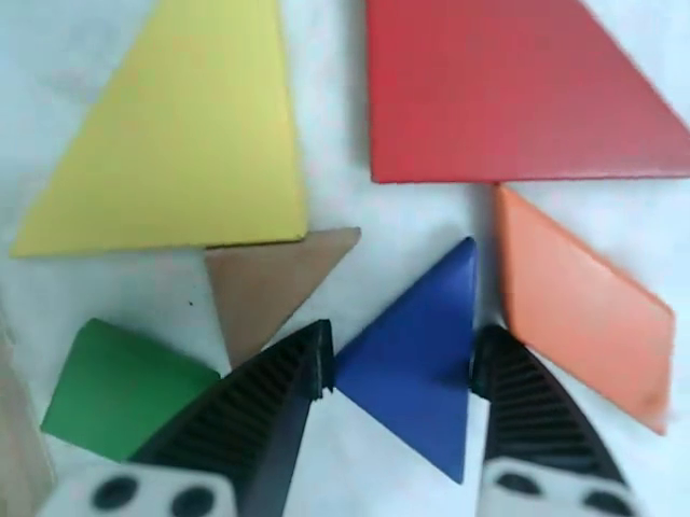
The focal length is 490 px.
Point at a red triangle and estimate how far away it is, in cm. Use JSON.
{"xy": [507, 87], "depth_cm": 9.0}
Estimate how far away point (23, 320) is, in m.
0.127
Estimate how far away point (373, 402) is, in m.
0.126
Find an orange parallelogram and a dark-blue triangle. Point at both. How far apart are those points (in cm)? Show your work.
Orange parallelogram: at (582, 307), depth ≈ 10.5 cm
Dark-blue triangle: at (426, 357), depth ≈ 11.9 cm
Difference across the image ≈ 3.4 cm
Depth difference = 11.9 - 10.5 = 1.4 cm
Straight-line distance = √(difference across the image² + depth difference²) = √(3.4² + 1.4²) = 3.7 cm
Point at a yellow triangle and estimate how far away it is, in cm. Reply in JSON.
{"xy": [184, 141], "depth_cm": 10.0}
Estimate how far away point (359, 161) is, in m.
0.103
